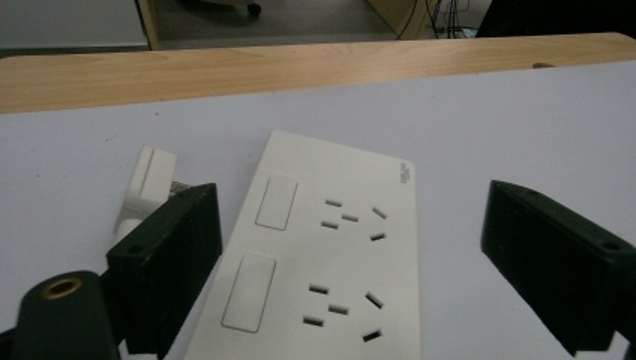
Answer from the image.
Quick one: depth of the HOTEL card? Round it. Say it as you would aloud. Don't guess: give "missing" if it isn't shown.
missing

How far from the surface at [477, 300] is the surface at [372, 246]? Round it. Say it as you would aloud.
seven centimetres

Guess how far the white plug is from the lens. Round it. Say it as you would aloud. Don't guess: give "missing" if it isn't shown.
fourteen centimetres

The power strip located at [330, 254] — depth? Round it. Say it as you would aloud. Don't guess: give "missing" if it isn't shown.
fourteen centimetres

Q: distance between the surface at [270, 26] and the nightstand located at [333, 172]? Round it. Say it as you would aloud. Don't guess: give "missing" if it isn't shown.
missing

